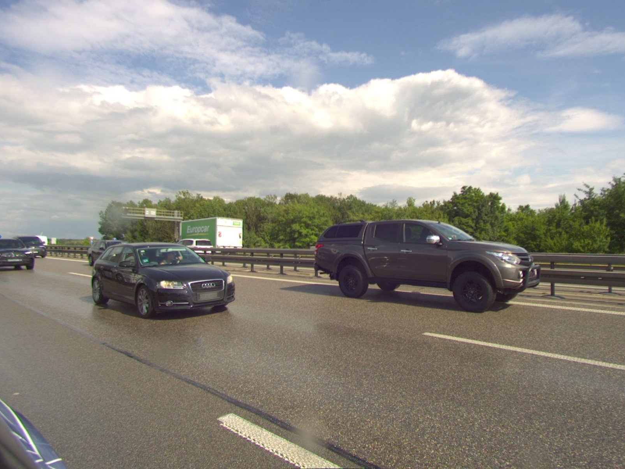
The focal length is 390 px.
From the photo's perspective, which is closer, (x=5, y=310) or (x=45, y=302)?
(x=5, y=310)

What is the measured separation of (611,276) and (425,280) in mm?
4101

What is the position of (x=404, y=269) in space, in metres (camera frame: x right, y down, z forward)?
(2.03, 0.75, 8.45)

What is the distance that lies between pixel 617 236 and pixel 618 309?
143 ft

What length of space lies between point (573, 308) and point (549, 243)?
4510 centimetres

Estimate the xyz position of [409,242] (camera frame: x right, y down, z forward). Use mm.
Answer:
(2359, 181, 9367)

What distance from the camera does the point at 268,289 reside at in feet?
37.1

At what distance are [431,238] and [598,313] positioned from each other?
3.29 meters

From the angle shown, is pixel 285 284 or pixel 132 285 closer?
pixel 132 285

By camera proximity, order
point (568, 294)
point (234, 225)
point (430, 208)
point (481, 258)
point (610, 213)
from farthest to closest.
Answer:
point (430, 208) > point (610, 213) > point (234, 225) > point (568, 294) > point (481, 258)

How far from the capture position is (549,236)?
4620cm

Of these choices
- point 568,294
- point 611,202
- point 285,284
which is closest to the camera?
point 568,294

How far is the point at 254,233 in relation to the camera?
3279 cm

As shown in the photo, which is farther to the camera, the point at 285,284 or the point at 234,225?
the point at 234,225

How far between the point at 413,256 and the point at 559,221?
50996 mm

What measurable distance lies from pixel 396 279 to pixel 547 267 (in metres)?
5.43

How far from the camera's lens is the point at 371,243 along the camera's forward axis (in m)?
9.08

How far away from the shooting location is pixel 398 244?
8632 mm

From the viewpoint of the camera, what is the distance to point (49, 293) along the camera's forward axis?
1139 cm

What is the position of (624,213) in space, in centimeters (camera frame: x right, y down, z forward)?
(3581, -233, 4301)

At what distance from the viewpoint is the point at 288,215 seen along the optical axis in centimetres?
6468

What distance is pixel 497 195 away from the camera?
197 feet

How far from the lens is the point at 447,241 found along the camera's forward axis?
7878mm
